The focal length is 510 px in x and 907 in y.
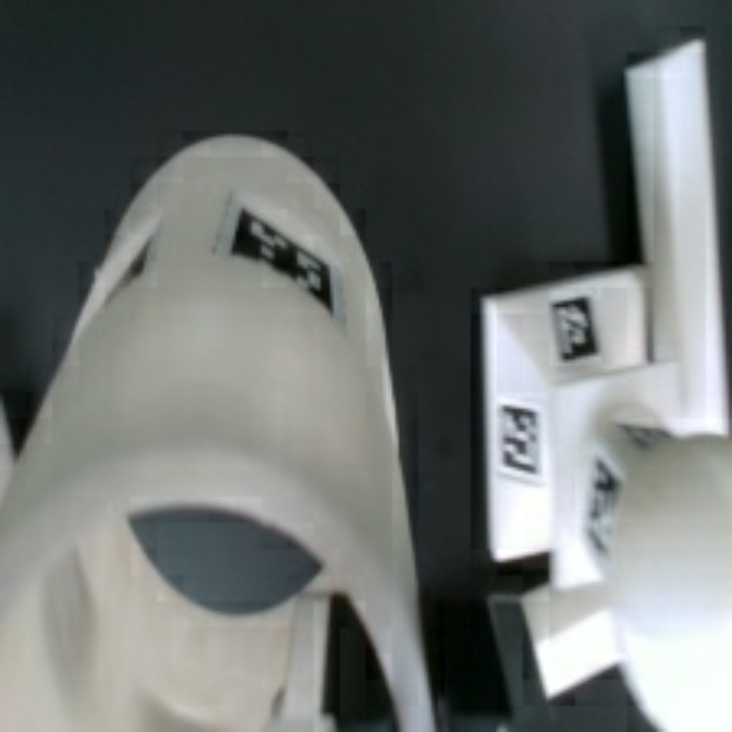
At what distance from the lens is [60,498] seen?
7.4 cm

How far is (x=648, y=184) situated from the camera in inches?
10.60

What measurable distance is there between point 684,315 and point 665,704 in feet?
0.438

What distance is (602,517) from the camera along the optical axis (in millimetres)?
213

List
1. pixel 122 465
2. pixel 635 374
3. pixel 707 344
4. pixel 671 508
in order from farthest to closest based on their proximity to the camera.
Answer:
pixel 707 344
pixel 635 374
pixel 671 508
pixel 122 465

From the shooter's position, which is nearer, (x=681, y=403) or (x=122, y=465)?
(x=122, y=465)

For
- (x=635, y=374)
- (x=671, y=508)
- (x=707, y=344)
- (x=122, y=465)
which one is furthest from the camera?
(x=707, y=344)

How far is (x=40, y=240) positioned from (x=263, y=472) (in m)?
0.253

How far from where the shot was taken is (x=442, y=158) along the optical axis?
27.5 centimetres

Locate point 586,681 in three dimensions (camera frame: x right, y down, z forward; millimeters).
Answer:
(132, 111, 318)

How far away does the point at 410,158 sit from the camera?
0.899 ft

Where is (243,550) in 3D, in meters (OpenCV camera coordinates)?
(-0.073, 0.062, 0.297)

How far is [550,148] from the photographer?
27.7 cm

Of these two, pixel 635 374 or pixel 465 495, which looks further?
pixel 465 495

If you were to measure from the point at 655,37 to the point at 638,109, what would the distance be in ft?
0.081

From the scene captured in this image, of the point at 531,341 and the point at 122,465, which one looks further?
the point at 531,341

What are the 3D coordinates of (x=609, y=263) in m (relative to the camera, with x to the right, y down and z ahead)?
(0.131, -0.030, 0.286)

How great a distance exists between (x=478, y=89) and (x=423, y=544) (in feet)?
0.479

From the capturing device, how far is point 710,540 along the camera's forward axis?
0.531 feet

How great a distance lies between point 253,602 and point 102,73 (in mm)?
179

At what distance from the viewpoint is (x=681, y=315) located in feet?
0.851

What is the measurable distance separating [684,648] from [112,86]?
28.1cm

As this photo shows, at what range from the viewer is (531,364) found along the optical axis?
27.5 centimetres
